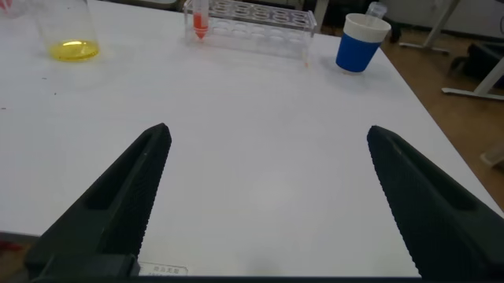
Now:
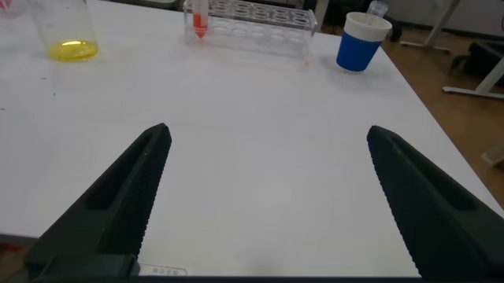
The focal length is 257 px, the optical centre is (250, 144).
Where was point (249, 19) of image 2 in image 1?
[249, 20]
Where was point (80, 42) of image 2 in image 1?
[81, 43]
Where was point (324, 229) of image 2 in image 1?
[324, 229]
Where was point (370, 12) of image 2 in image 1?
[369, 13]
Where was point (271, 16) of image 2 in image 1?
[271, 17]
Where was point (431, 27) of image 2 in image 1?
[430, 28]
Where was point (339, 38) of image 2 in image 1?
[339, 39]
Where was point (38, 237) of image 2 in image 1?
[38, 235]
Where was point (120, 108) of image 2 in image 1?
[120, 107]
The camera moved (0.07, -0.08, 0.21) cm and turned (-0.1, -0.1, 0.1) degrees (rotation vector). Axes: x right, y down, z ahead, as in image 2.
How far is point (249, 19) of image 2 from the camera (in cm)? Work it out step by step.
Match in image 1: (249, 20)
Lens distortion: small
Without the rotation = (249, 20) rotated by (0.1, 0.1, -0.1) degrees = (249, 19)
Shift in x = 249 − 249 = 0 px, too small to triangulate
Depth ≈ 48.1 cm
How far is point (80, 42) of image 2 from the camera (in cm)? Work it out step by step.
Match in image 1: (81, 43)
Lens distortion: small
Without the rotation = (81, 43) rotated by (0.1, 0.1, -0.1) degrees = (81, 43)
Shift in x = 81 − 80 = 1 px, too small to triangulate
Depth ≈ 39.7 cm
